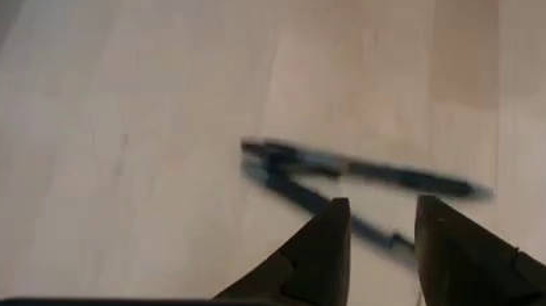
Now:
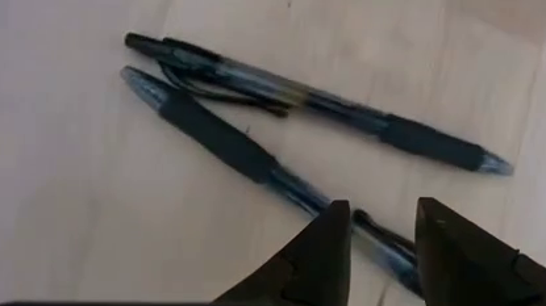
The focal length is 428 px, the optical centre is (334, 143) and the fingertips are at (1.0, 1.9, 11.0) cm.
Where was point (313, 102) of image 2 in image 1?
[354, 167]
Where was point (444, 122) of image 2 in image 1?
[441, 170]
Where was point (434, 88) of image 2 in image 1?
[430, 149]
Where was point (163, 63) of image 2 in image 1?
[264, 156]
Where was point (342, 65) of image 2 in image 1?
[368, 141]
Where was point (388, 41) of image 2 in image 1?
[395, 123]
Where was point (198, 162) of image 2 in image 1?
[291, 213]
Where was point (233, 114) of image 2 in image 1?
[308, 182]
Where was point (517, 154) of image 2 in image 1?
[496, 183]
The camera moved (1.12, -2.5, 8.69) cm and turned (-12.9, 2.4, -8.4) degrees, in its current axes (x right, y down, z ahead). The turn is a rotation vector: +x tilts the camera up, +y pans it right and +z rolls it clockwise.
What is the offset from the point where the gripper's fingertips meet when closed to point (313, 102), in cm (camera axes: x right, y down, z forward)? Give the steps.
In image 1: (354, 167)
Lens distortion: small
With the camera's turn undone = (354, 167) rotated by (12.9, -2.4, 8.4) degrees = (340, 72)
Disparity in y = 72 - 102 = -30 px
Pixels from centre = 72 - 143 = -71 px
Depth = (focal length * move down - pixels from centre * move ahead) / disparity = (428 * (-2.5) - (-71) * 8.69) / (-30) = (-1070 - (-616.99)) / (-30) = -453.01 / (-30) = 15.1 cm
Right of the camera = (x - centre x) * depth / focal length = (313 - 334) * 15.1 / 428 = -0.7 cm
Down from the camera = (y - centre y) * depth / focal length = (102 - 143) * 15.1 / 428 = -1.4 cm
From the fingertips = (right, down, depth) - fingertips = (-0.7, -1.4, 15.1) - (1.0, 1.9, 11.0) = (-1.7, -3.3, 4.1) cm
Between the fingers? no
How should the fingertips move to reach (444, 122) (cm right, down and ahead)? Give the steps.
In image 1: (441, 170)
Lens distortion: small
With the camera's turn undone = (441, 170) rotated by (12.9, -2.4, 8.4) degrees = (425, 88)
Disparity in y = 88 - 122 = -34 px
Pixels from centre = 88 - 143 = -55 px
Depth = (focal length * move down - pixels from centre * move ahead) / disparity = (428 * (-2.5) - (-55) * 8.69) / (-34) = (-1070 - (-477.95)) / (-34) = -592.05 / (-34) = 17.4 cm
Right of the camera = (x - centre x) * depth / focal length = (444 - 334) * 17.4 / 428 = 4.5 cm
Down from the camera = (y - centre y) * depth / focal length = (122 - 143) * 17.4 / 428 = -0.9 cm
From the fingertips = (right, down, depth) - fingertips = (4.5, -0.9, 17.4) - (1.0, 1.9, 11.0) = (3.5, -2.8, 6.4) cm
Between the fingers? no
